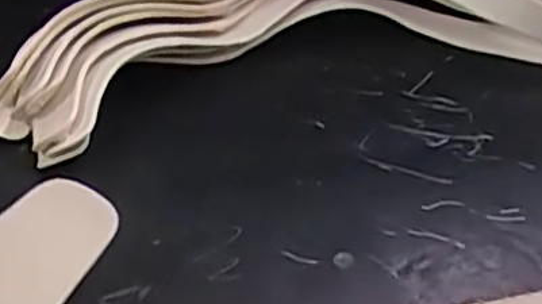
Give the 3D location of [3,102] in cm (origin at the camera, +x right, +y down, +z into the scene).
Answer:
(-13.4, -2.5, 40.2)

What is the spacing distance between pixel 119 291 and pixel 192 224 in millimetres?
45

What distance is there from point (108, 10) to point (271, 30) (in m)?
0.089

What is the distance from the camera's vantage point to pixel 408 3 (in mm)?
477

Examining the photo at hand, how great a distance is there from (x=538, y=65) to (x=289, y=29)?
0.462 ft

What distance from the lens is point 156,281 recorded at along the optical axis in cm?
30.9

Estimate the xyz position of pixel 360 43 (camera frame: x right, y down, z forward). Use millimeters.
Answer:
(51, -61, 447)

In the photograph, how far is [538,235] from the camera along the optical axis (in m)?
0.321

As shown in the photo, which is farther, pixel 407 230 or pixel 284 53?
pixel 284 53

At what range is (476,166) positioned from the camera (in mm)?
360

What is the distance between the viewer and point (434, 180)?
35.1 cm

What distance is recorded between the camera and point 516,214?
332 millimetres

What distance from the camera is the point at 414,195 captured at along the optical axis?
0.343 m

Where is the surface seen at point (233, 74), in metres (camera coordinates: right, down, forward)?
(-0.021, -0.043, 0.440)

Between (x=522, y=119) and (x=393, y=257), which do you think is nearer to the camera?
(x=393, y=257)

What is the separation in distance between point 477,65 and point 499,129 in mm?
65

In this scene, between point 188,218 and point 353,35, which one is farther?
point 353,35

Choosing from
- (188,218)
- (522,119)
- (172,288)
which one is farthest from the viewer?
(522,119)

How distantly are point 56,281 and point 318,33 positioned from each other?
24.4cm

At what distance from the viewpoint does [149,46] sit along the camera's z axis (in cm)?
42.3

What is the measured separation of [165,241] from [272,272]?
0.153ft

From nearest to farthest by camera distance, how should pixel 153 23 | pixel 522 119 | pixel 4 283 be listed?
pixel 4 283 → pixel 522 119 → pixel 153 23

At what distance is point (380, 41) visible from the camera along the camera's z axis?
448mm
